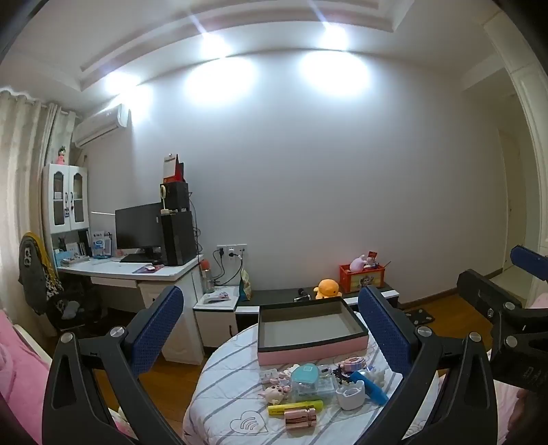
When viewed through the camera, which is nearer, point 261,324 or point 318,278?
point 261,324

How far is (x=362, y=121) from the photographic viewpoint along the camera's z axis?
1.519 metres

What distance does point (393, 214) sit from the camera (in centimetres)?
157.2

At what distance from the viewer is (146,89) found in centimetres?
158.3

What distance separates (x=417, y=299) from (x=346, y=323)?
5.491 feet

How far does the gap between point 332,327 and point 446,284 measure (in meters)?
2.014

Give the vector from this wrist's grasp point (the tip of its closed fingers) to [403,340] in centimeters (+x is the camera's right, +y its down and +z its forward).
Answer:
(5.3, 1.0, -7.0)

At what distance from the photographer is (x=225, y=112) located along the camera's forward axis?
1.568 meters

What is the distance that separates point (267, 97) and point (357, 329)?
1.737 meters

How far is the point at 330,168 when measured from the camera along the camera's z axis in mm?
1568

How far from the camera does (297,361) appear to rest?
431 millimetres

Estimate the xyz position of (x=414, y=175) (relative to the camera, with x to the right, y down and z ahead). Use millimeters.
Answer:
(1314, -453, 1532)

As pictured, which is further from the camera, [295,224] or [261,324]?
[295,224]

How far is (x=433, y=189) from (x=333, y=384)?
1.985m

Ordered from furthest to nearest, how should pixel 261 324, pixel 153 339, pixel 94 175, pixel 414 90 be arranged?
pixel 94 175 > pixel 414 90 > pixel 261 324 > pixel 153 339

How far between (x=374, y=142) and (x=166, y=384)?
2.429 metres

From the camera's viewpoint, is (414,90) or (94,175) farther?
(94,175)

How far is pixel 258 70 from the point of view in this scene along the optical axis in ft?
4.987

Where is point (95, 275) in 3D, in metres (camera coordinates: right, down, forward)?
(-1.324, 0.378, 1.168)

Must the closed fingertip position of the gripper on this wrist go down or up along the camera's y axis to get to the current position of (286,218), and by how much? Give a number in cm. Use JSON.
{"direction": "up", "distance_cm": 9.0}

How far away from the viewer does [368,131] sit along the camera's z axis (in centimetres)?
152.5

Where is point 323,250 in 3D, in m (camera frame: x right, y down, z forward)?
(0.432, 0.197, 1.620)

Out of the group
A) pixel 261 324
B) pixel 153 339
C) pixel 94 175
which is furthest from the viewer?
pixel 94 175

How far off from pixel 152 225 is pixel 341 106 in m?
1.853

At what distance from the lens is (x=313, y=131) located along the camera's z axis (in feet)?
5.086

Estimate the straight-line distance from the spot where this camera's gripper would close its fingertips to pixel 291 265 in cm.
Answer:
154.5

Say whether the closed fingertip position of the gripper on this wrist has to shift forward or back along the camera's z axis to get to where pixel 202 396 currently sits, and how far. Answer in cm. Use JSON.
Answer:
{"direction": "forward", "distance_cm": 18.7}
